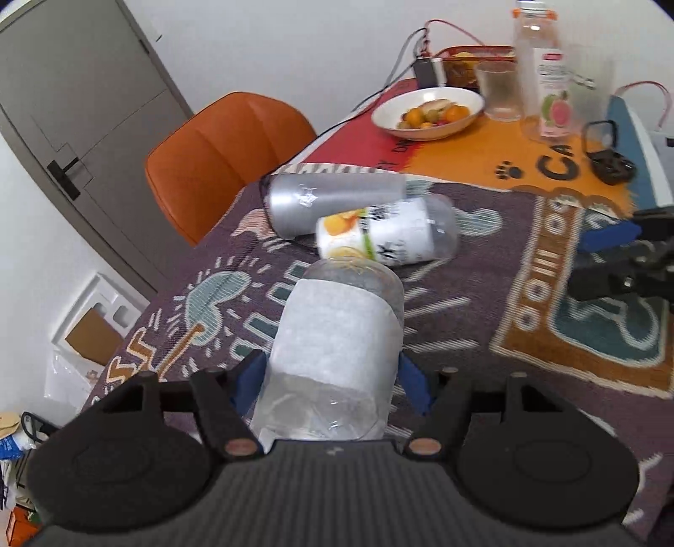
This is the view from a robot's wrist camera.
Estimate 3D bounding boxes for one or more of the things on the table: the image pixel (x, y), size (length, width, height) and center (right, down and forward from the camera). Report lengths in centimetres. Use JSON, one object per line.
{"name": "clear plastic bottle", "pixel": [424, 228], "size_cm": [12.9, 4.3, 5.9], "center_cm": [5.1, -2.8, 29.1]}

